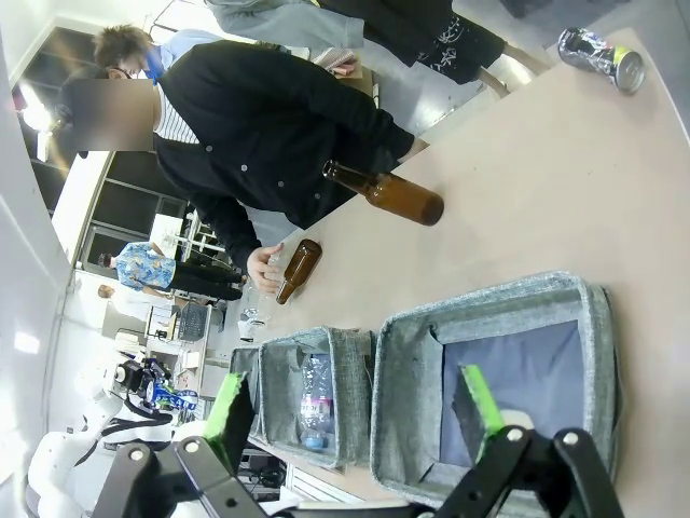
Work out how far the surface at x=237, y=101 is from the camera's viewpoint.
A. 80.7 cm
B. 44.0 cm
A
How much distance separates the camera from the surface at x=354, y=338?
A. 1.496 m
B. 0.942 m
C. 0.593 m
C
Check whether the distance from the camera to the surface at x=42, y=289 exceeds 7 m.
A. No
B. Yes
A
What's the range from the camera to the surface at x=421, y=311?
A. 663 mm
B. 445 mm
B
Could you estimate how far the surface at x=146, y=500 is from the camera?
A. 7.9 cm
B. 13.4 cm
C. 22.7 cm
A
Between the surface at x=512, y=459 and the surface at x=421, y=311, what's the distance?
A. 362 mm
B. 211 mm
A
